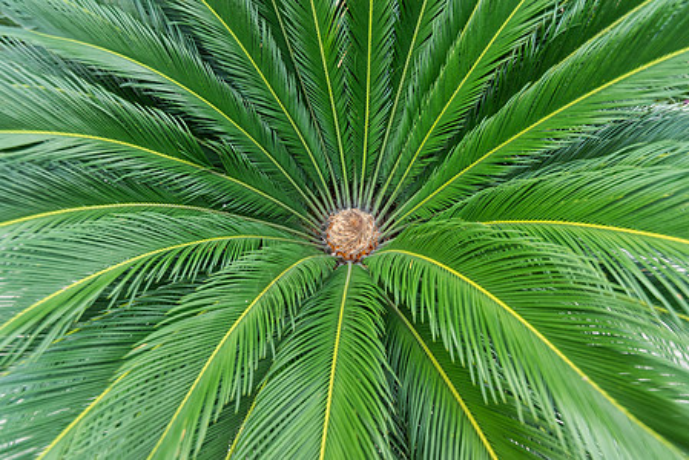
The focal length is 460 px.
**How wide is the yellow midrib at pixel x=540, y=339 from the gripper's point of view?**
9mm

